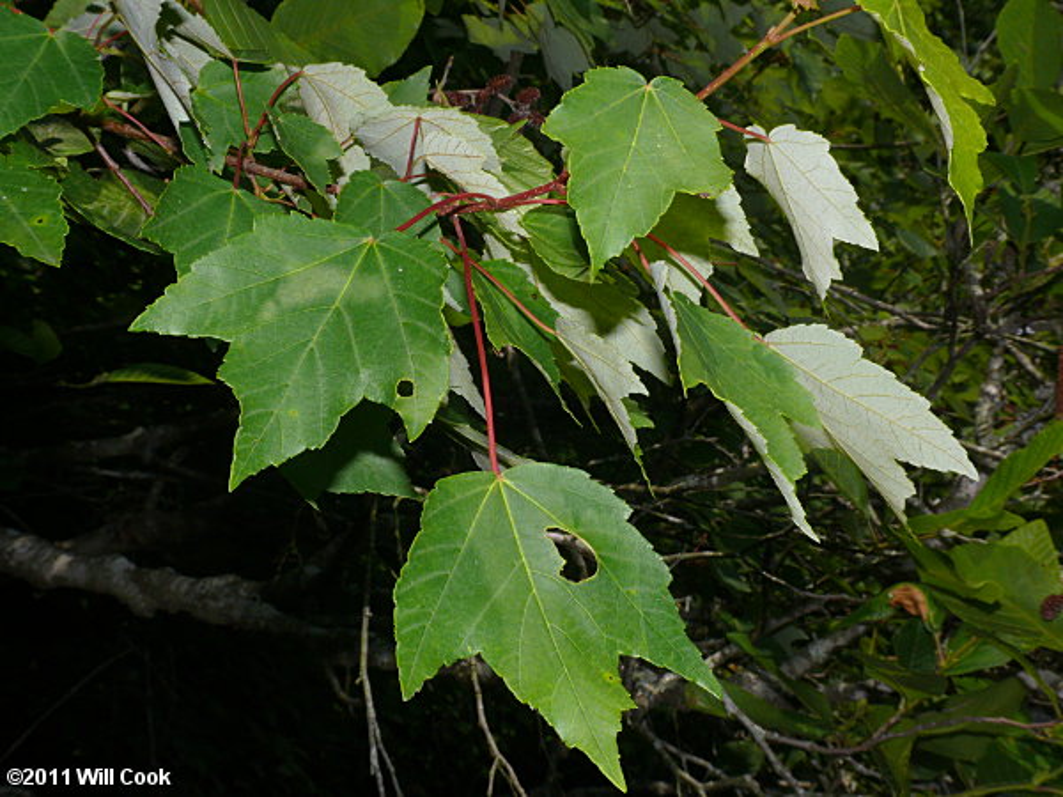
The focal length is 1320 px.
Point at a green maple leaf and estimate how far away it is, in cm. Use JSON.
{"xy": [534, 603], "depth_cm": 33.2}
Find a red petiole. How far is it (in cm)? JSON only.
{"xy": [479, 344], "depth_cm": 37.0}
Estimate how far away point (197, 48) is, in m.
0.39
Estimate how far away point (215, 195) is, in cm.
37.5
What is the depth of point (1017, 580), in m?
0.46
